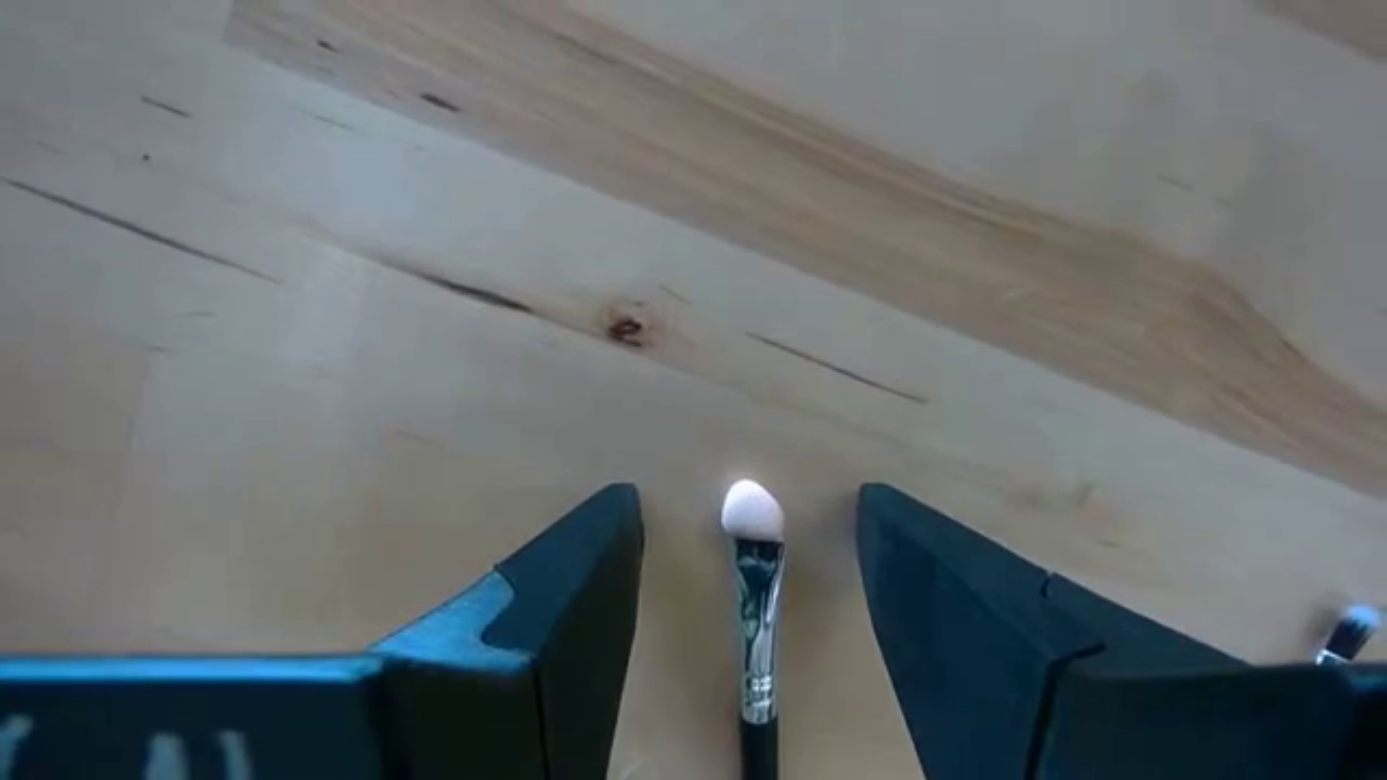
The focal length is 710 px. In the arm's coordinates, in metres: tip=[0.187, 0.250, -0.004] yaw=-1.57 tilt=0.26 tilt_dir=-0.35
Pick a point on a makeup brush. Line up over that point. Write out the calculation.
Makeup brush: pixel (753, 518)
Where the gripper would land: (763, 520)
Offset right in the picture ≈ -0.004 m
Offset up in the picture ≈ 0.003 m
Picture right, in the arm's axes = (cos(yaw), sin(yaw)) = (cos(-1.57), sin(-1.57)) = (0.001, -1.000)
Picture up, in the arm's axes = (-sin(yaw), cos(yaw)) = (1.000, 0.001)
Move = offset right * picture right + offset up * picture up = -0.004 * (0.001, -1.000) + 0.003 * (1.000, 0.001) = (0.003, 0.004) m
Target = tip + move = (0.187, 0.250) + (0.003, 0.004) = (0.190, 0.254) m
Distance to move = sqrt(0.003^2 + 0.004^2) = 0.005 m
Lined up before moving (within 0.02 m)? 0.005 < 0.02, so yes
